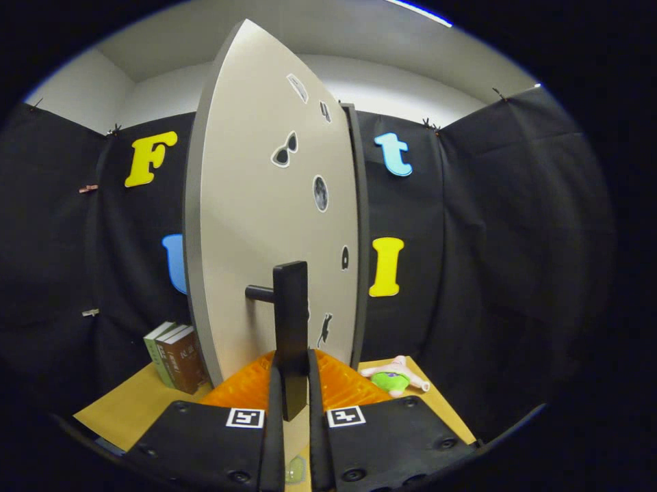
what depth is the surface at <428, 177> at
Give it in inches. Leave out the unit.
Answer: 33.3
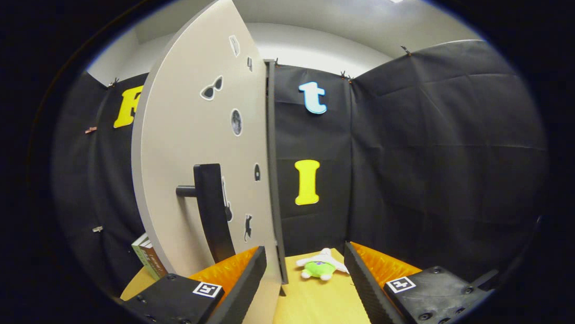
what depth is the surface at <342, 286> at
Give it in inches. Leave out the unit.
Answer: 17.6
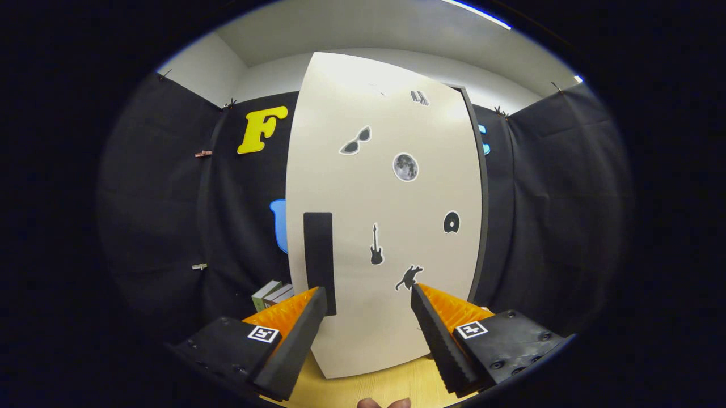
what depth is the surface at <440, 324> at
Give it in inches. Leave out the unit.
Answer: 3.1
